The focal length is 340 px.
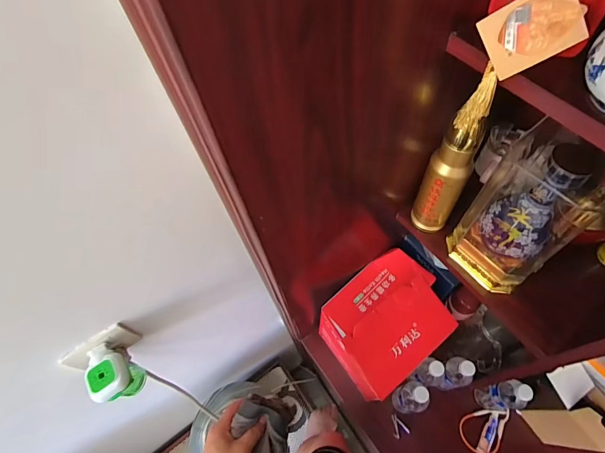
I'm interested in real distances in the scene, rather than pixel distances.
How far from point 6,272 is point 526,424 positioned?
1.12m

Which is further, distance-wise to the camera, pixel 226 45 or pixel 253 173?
pixel 253 173

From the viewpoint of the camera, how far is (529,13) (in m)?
0.30

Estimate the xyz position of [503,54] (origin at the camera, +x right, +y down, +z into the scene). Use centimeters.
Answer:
(20.5, -17.5, 33.0)

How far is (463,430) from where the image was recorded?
0.89 metres

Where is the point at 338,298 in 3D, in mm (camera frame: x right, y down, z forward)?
(88, 171, 822)

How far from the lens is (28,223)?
0.35 meters

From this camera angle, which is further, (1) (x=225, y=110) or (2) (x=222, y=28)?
(1) (x=225, y=110)

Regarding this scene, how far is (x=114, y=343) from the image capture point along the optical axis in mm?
566

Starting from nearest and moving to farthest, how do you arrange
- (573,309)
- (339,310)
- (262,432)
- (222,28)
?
(222,28)
(262,432)
(573,309)
(339,310)

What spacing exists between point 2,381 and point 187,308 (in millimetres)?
249

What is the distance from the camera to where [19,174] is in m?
0.28

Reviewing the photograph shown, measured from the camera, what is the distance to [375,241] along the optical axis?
0.85m

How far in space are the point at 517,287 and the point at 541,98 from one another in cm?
41.6

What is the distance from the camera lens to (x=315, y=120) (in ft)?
1.16

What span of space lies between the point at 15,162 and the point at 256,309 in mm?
646

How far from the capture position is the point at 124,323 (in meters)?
0.56

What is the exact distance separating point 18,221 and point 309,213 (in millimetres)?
309

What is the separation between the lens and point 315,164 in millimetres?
411

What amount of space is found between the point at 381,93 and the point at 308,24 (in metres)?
0.15

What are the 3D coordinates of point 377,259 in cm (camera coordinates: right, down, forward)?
(19.0, 8.4, 86.0)

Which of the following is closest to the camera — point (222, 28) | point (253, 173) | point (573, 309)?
point (222, 28)

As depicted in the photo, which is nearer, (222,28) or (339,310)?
(222,28)
